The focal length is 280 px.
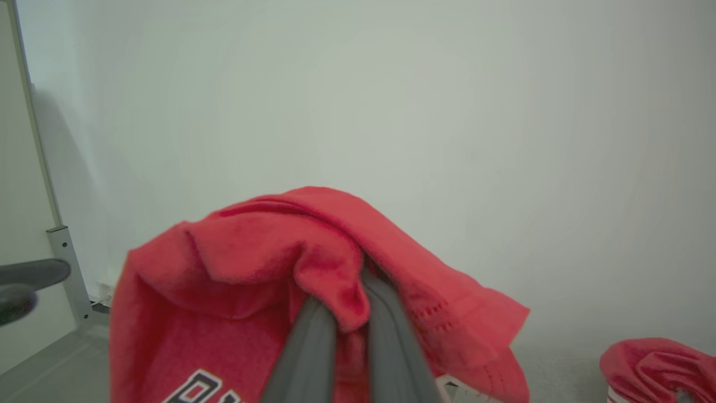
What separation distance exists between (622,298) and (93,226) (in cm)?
145.5

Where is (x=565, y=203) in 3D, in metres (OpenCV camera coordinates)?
(0.421, -0.042, 0.537)

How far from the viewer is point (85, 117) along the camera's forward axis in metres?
0.725

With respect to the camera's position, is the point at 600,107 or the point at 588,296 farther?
the point at 588,296

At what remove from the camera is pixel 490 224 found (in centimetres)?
58.2

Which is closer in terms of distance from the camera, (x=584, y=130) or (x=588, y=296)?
(x=584, y=130)

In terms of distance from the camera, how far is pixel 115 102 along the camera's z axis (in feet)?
2.270

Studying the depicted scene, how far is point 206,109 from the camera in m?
0.647

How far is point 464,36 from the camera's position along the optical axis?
1.628ft

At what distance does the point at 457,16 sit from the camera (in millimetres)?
490

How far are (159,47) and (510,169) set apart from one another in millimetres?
847

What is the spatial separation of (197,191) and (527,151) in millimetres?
781

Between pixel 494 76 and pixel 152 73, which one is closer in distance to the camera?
pixel 494 76

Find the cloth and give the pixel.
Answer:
(268, 263)

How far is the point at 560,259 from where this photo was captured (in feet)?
1.875

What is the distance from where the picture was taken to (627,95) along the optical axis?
0.462 metres

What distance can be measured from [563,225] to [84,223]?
133.6 centimetres

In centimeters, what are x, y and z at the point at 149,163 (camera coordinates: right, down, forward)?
(-56.2, -16.5, 72.1)
